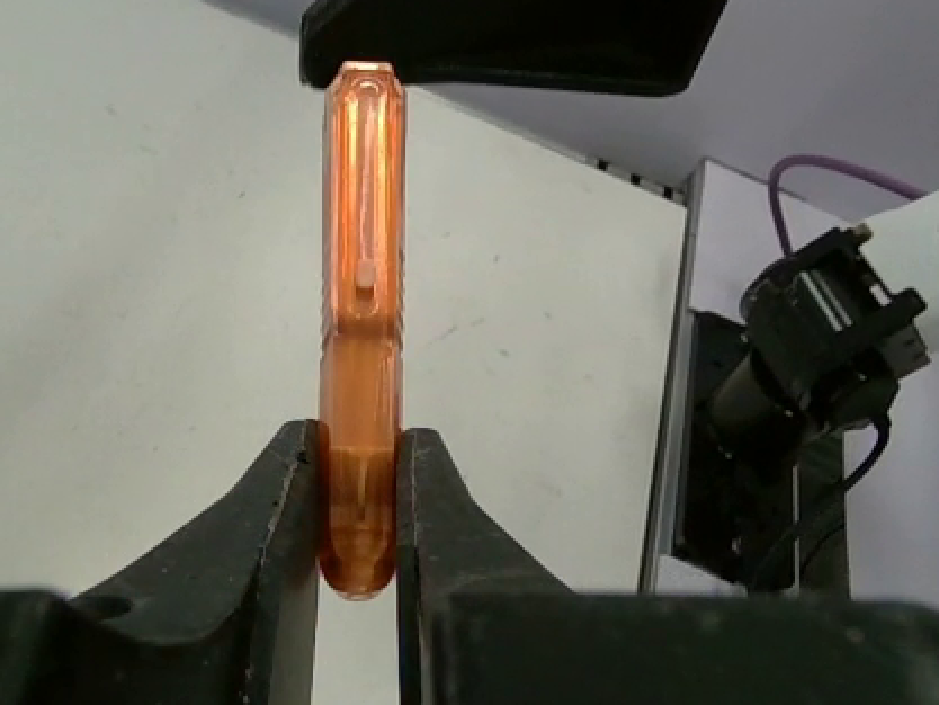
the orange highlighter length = 9 cm.
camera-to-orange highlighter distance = 14 cm.
